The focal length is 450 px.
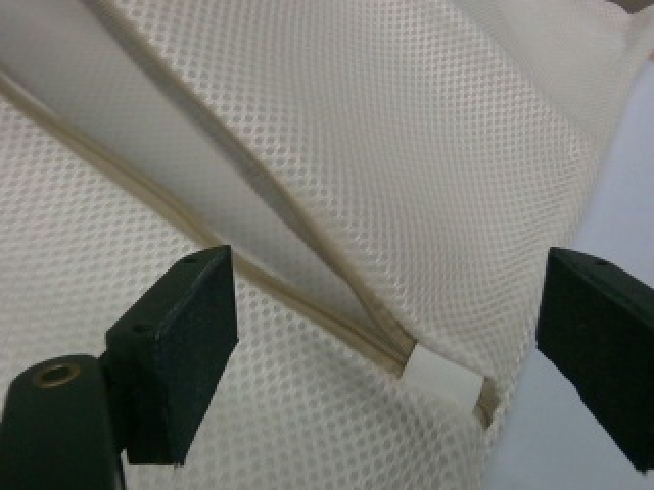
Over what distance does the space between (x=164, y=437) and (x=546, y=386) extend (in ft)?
0.51

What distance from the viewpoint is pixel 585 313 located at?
0.08 m

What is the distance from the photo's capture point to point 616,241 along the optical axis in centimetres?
21.5

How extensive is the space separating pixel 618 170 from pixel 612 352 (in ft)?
0.71

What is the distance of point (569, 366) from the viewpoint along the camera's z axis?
0.281 feet

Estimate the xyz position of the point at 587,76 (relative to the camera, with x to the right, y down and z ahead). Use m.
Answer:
(0.155, -0.100, 0.255)

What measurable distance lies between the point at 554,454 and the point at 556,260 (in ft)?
0.36

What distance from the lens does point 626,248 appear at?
0.21 m

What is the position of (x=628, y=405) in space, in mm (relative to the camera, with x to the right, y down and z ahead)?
(50, 27, 71)

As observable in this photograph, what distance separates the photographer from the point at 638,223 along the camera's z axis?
0.23 metres

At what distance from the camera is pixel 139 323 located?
68 mm

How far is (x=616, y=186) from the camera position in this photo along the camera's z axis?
23.8cm

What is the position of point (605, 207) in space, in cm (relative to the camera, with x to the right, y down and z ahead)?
(14.8, -2.0, 22.7)

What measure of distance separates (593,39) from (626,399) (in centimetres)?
27.4

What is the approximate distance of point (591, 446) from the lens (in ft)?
0.54

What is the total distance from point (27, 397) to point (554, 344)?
9.1 cm

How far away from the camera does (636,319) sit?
0.07 meters

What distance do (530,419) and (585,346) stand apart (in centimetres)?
10.1
